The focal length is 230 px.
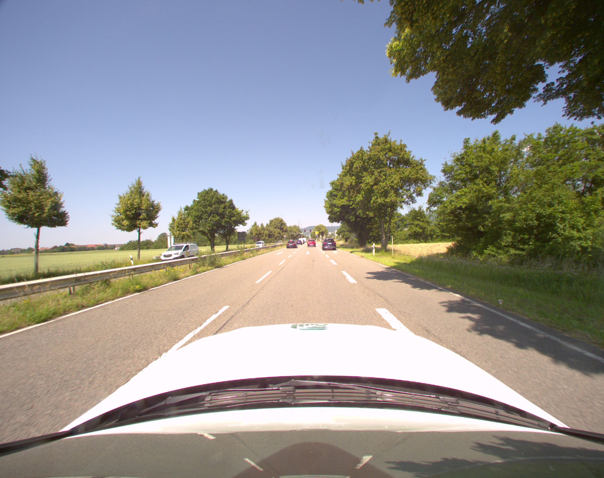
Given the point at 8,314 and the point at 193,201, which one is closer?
the point at 8,314

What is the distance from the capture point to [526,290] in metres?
6.02

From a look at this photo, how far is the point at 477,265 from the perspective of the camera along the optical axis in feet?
32.1

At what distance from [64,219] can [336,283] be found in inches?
987

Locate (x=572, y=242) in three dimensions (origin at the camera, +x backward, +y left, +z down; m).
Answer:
(-11.71, -13.80, 0.23)

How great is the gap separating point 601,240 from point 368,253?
1325 centimetres

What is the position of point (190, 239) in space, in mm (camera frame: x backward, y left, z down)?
(-37468, 19185, 268)

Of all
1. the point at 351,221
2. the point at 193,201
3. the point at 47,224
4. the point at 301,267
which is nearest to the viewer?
the point at 301,267

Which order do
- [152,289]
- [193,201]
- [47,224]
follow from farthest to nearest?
[193,201]
[47,224]
[152,289]

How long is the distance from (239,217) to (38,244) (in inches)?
1341

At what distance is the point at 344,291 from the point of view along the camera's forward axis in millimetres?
6592

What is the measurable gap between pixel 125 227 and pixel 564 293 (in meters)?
34.9

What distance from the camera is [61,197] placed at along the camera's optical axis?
1841 centimetres

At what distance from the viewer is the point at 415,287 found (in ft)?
22.2

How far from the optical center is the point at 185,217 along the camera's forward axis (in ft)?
127

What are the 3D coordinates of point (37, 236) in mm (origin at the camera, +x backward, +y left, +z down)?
(-17907, 21256, -124)

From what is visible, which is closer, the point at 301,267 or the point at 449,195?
the point at 301,267

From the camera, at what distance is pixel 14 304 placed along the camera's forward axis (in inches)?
214

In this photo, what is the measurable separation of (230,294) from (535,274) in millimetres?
8417

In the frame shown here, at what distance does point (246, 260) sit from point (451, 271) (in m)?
13.7

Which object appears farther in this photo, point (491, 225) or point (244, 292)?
point (491, 225)

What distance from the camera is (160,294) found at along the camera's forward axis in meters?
6.78

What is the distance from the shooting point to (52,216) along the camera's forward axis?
18.5m
